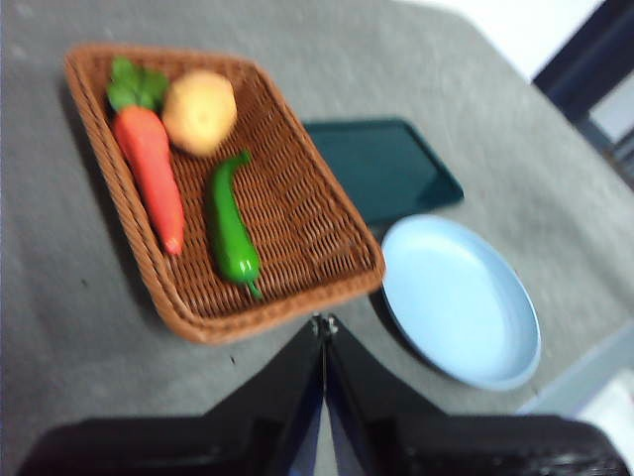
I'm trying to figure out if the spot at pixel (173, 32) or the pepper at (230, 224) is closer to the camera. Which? The pepper at (230, 224)
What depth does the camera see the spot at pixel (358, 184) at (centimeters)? 53.3 centimeters
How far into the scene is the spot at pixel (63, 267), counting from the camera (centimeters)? 32.9 centimeters
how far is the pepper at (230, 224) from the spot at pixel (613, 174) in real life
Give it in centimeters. 86.7 centimeters
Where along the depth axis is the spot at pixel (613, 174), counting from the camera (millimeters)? 915 millimeters
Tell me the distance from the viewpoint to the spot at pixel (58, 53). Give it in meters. 0.446 meters
